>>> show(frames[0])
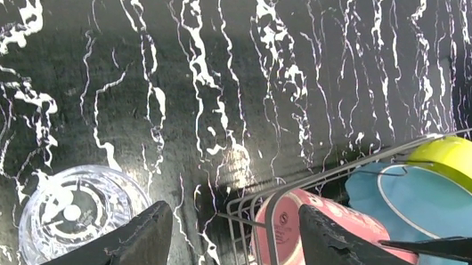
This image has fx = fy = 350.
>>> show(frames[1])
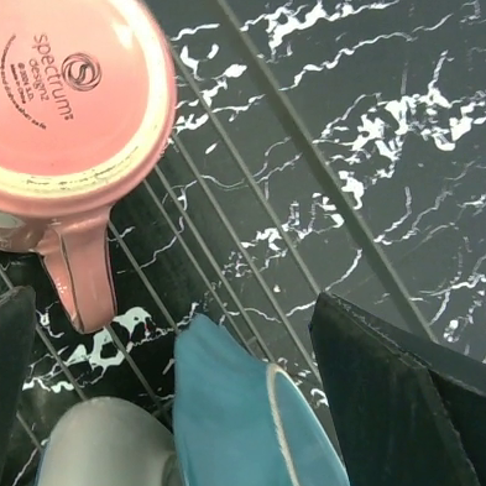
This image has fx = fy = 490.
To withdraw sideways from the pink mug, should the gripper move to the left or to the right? Right.
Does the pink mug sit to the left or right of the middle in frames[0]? Right.
